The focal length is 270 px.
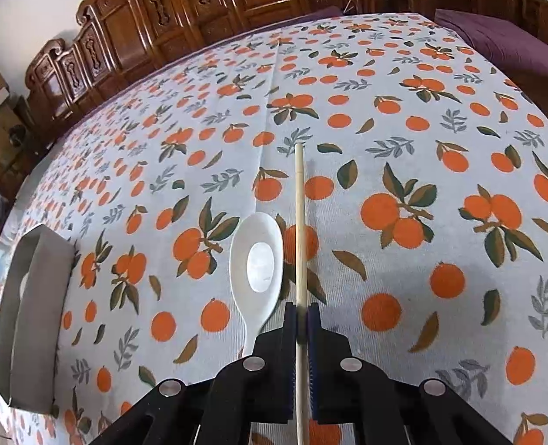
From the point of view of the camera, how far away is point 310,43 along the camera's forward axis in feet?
1.174

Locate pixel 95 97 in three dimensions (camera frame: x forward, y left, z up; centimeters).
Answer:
(120.0, 106.6, 75.6)

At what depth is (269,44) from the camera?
0.409 meters

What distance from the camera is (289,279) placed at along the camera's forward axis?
0.152m

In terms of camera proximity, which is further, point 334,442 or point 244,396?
point 334,442

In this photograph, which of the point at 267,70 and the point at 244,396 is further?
the point at 267,70

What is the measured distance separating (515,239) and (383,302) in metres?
0.097

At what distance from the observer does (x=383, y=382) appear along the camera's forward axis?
0.210 feet

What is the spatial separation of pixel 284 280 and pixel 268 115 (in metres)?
0.176

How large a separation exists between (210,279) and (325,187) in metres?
0.099

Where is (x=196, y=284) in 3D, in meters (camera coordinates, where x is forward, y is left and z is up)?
(0.172, 0.053, -0.041)

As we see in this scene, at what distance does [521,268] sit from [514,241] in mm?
18

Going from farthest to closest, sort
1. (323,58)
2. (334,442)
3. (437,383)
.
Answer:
(323,58)
(334,442)
(437,383)

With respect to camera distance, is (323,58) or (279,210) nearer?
(279,210)

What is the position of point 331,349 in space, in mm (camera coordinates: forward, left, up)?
(85, -19, -44)

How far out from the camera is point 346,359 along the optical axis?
0.077 meters

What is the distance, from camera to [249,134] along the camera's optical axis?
0.246 metres

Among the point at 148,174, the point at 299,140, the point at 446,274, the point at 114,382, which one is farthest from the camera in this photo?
the point at 148,174

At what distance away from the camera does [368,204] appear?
0.535 feet

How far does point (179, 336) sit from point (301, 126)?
19.5 centimetres

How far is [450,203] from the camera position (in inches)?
5.66

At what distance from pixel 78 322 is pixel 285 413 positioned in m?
0.240

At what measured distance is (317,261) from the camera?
0.153 m
